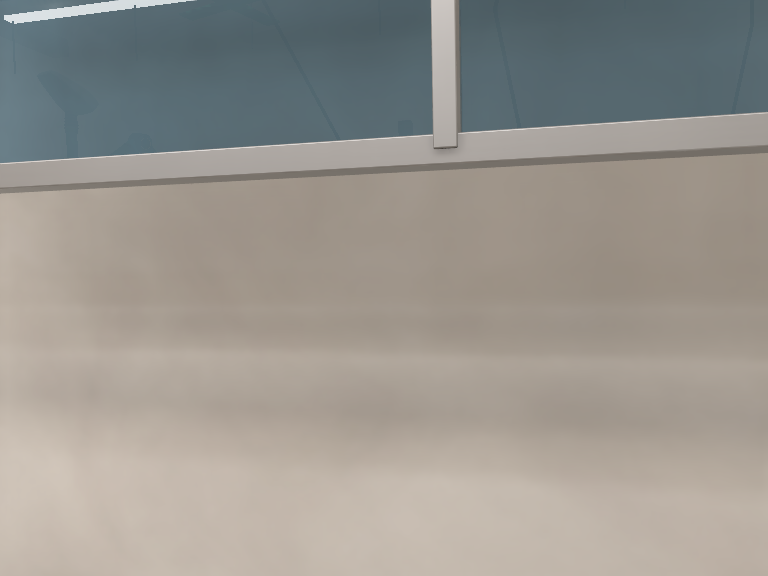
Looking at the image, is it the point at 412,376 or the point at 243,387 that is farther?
the point at 243,387

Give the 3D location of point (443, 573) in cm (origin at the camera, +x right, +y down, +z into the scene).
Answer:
(9.0, 43.3, 94.3)

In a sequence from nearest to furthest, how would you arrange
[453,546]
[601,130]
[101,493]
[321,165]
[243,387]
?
[601,130] → [321,165] → [453,546] → [243,387] → [101,493]

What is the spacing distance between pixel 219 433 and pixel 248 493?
0.108 metres

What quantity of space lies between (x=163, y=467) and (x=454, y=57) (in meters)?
0.822

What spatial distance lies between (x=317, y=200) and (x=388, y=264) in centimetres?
15.0

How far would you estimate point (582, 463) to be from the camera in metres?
0.887

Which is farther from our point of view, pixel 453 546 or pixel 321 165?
pixel 453 546

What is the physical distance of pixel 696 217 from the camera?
0.837 metres

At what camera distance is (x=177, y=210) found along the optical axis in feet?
3.340

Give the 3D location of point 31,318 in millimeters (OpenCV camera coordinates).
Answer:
(-622, 54, 1096)

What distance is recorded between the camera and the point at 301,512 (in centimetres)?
99.3

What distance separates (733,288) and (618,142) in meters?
0.394

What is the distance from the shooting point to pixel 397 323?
37.04 inches

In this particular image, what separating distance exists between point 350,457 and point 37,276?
2.082 ft

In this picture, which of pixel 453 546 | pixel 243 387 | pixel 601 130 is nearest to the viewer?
pixel 601 130

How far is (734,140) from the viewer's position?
1.767ft

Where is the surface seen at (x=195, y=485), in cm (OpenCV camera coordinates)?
(-31.4, 32.9, 103.6)

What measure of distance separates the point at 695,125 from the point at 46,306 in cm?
103.5

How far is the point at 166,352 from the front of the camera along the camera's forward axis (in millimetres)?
1036

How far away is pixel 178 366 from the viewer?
1.032 metres

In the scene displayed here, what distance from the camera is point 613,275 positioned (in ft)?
2.838

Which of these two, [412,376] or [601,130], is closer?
[601,130]
